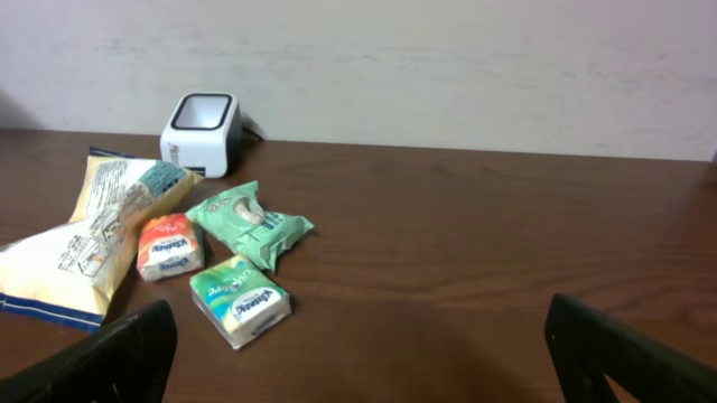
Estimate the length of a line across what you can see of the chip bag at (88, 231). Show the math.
Physical size ≈ 18.4 cm
Edges: (32, 315), (138, 159)
Size in pixels = √((138 − 32)² + (315 − 159)²) = 189 px
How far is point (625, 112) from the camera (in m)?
0.561
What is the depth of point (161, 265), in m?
0.316
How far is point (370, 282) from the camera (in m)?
0.334
